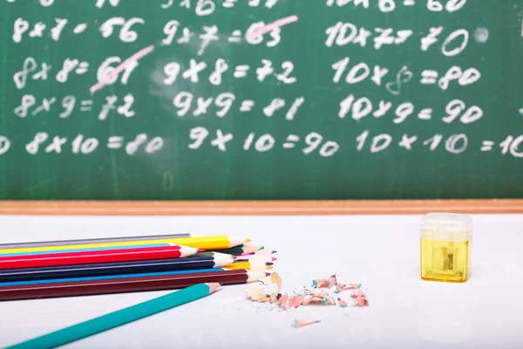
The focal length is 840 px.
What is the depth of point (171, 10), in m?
0.692
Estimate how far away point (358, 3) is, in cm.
68.8
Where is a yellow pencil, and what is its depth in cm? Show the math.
Location: (249, 265)
Opposite edges: (221, 267), (272, 265)
Size in the image = √((272 − 221)² + (267 − 265)²) = 51 px
True size ≈ 2.8 cm
Depth = focal length × true size / size in the image = 840 × 2.8 / 51 = 46.1 cm
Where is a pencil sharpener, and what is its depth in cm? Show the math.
Location: (445, 247)
Opposite edges: (445, 281), (446, 213)
Size in the image = √((446 − 445)² + (281 − 213)²) = 68 px
True size ≈ 3.6 cm
Depth = focal length × true size / size in the image = 840 × 3.6 / 68 = 44.5 cm
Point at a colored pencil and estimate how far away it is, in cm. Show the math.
Location: (242, 249)
Opposite edges: (219, 251), (262, 247)
Size in the image = √((262 − 219)² + (251 − 247)²) = 43 px
True size ≈ 2.5 cm
Depth = focal length × true size / size in the image = 840 × 2.5 / 43 = 48.8 cm
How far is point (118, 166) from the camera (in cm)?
70.0
